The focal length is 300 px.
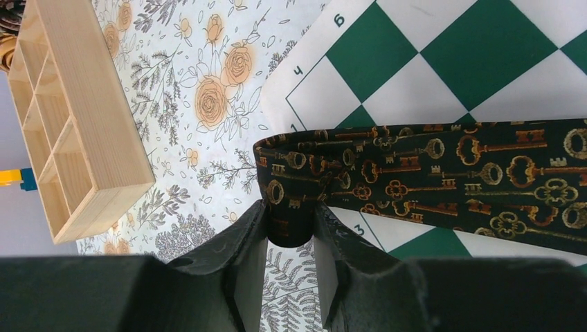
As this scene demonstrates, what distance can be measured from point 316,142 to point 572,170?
0.357 feet

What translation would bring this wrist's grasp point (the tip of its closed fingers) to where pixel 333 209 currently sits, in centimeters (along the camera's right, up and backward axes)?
(2.5, -0.6, -2.9)

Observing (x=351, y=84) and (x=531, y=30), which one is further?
(x=351, y=84)

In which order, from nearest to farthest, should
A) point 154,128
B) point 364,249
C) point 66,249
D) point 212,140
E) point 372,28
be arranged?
point 364,249 < point 372,28 < point 212,140 < point 154,128 < point 66,249

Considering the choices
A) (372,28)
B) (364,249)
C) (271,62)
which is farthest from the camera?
(271,62)

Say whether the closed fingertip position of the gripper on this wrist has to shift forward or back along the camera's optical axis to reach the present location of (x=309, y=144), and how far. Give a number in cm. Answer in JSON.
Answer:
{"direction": "forward", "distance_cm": 1.9}

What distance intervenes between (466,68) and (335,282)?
117mm

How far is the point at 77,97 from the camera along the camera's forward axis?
0.277m

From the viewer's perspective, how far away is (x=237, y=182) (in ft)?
0.748

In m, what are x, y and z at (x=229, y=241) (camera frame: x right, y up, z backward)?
(-0.020, -0.022, -0.091)

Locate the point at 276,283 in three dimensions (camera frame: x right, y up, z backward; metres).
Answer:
(-0.013, -0.084, -0.216)

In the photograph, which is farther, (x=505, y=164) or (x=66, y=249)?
(x=66, y=249)

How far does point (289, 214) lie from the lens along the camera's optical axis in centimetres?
12.8

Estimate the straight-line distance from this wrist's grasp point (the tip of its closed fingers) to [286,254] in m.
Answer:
0.071

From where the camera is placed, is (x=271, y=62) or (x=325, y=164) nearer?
(x=325, y=164)

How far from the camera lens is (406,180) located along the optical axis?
143 millimetres

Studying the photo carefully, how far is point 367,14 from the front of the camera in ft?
0.511

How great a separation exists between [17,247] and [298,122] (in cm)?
54.4

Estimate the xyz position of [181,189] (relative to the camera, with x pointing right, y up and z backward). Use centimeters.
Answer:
(-10.5, -1.9, -27.4)

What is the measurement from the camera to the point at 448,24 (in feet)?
0.441

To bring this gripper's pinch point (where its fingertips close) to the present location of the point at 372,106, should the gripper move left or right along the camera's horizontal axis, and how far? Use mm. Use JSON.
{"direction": "right", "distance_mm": 44}

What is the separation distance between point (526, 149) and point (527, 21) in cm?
5.2

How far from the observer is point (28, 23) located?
0.318 metres

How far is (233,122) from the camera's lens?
0.224 meters

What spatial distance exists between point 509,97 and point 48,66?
39.3cm

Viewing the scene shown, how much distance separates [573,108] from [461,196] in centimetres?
5.2

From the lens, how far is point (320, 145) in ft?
0.549
